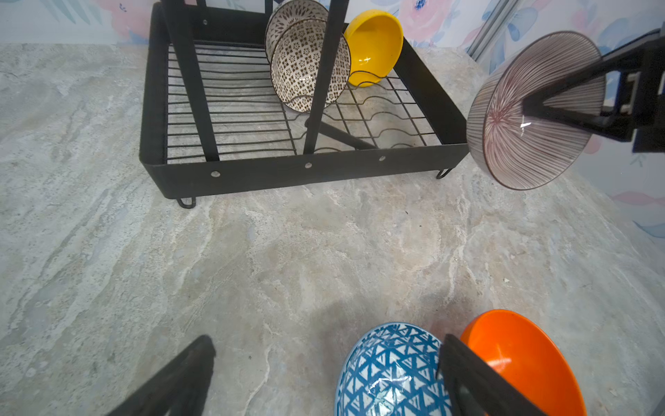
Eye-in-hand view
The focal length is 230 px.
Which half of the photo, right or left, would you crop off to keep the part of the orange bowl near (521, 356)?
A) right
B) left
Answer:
B)
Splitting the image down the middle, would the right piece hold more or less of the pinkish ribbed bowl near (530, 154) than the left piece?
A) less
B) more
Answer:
B)
